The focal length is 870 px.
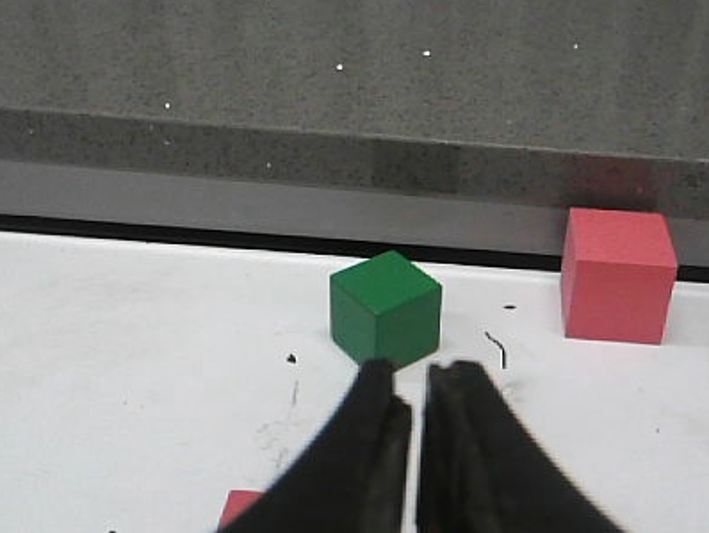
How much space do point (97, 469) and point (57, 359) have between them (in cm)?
9.4

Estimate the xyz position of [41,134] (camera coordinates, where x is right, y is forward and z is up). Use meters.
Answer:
(-0.204, 0.594, 0.087)

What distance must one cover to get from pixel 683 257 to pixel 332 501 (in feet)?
1.776

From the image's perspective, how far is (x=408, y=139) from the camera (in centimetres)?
55.5

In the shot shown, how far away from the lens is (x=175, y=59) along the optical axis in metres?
0.656

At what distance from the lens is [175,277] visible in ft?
1.941

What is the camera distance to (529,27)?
0.726 meters

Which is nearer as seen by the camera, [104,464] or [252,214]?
[104,464]

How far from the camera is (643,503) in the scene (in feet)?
1.411

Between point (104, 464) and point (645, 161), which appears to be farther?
point (645, 161)

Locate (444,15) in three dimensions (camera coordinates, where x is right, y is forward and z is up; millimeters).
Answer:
(78, 748, 219)

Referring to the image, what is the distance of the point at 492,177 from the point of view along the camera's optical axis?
0.560 meters

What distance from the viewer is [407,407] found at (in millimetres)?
114

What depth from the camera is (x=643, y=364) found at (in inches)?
20.21

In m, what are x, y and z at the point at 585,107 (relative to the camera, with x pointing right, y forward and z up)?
(0.160, 0.592, 0.110)

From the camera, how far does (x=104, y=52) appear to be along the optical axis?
664 mm

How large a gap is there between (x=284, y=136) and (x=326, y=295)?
106 mm

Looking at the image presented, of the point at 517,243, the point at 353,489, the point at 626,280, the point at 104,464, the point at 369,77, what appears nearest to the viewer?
the point at 353,489

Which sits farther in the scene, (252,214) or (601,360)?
(252,214)

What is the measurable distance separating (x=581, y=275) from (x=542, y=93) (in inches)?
6.53

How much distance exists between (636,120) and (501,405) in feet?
1.690

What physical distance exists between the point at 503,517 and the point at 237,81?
57.3 cm

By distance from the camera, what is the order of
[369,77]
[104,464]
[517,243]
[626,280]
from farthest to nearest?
[369,77] > [517,243] > [626,280] > [104,464]
